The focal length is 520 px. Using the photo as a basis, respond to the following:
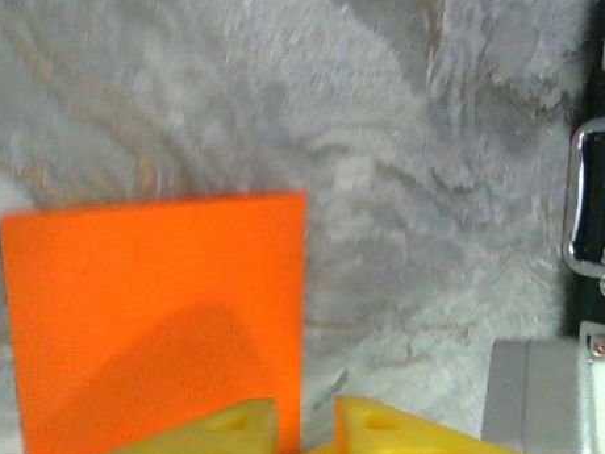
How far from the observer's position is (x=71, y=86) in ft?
0.457

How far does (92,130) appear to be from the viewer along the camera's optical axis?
0.144 metres

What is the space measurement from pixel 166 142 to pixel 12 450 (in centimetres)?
9.7

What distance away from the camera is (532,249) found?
13.11 inches

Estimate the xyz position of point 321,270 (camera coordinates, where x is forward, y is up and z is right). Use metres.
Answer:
(0.209, -0.018, 0.008)

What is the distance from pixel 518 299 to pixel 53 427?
0.279 meters

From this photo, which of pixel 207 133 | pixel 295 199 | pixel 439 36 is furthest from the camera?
pixel 439 36

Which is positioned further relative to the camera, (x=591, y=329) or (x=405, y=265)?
(x=591, y=329)

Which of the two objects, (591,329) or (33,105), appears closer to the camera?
(33,105)

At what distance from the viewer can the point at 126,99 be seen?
0.150m

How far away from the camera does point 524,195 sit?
0.319 meters

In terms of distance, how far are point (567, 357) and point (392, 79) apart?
0.460 ft

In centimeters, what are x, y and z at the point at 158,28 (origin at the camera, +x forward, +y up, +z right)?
(15.4, 6.0, -4.3)

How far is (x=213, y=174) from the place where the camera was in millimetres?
172

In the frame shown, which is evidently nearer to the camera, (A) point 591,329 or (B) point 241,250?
(B) point 241,250

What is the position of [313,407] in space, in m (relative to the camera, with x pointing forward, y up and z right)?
(0.214, -0.075, 0.005)

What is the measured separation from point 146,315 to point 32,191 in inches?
1.92

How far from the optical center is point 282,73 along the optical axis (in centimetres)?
18.7

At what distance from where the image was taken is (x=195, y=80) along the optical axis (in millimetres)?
164

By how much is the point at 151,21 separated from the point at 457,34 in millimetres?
163

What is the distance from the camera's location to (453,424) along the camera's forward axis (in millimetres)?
290

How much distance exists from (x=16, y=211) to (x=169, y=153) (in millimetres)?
47

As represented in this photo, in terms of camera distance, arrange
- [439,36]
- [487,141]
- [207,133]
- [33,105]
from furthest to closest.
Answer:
[487,141] → [439,36] → [207,133] → [33,105]
